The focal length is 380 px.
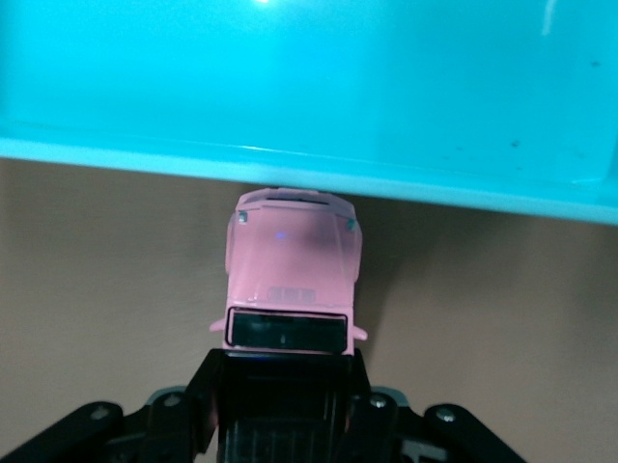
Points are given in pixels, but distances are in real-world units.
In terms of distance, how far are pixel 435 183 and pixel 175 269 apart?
131mm

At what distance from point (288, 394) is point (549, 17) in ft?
0.65

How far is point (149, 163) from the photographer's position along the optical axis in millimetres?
141

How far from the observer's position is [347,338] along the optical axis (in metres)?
0.13

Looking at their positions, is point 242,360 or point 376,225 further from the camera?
point 376,225

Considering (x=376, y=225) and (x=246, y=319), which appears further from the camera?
(x=376, y=225)

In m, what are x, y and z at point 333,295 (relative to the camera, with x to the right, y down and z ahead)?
(0.008, 0.023, 0.136)

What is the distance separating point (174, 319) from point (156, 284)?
2.0 cm

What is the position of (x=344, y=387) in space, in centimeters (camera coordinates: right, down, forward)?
(1.1, 5.4, 12.9)

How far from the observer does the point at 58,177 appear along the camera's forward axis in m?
0.18

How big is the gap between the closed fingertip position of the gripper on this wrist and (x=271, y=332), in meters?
0.04

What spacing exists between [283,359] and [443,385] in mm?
111

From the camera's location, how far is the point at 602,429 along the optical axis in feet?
0.66

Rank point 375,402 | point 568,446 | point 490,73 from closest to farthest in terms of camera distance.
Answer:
point 375,402 → point 490,73 → point 568,446

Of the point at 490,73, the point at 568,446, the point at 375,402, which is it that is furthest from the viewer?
the point at 568,446

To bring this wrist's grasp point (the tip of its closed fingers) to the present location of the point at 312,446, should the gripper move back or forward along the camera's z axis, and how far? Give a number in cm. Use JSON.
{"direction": "back", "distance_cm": 3.6}

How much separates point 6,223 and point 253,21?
0.511 ft

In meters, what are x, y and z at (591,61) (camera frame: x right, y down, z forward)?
(0.131, -0.080, 0.173)

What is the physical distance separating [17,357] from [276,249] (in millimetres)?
164

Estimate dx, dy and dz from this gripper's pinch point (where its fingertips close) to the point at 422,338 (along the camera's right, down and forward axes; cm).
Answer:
(6.8, -0.5, 2.9)

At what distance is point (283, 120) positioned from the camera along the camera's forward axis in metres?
0.18

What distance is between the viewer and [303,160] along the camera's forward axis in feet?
0.49

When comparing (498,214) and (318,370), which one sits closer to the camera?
(318,370)

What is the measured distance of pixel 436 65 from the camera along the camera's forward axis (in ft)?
0.57

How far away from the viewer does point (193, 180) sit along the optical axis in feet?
0.59

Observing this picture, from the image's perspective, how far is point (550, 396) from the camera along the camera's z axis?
0.648 ft

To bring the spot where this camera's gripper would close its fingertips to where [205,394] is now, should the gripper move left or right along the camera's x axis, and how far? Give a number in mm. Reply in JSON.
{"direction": "left", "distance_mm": 24}
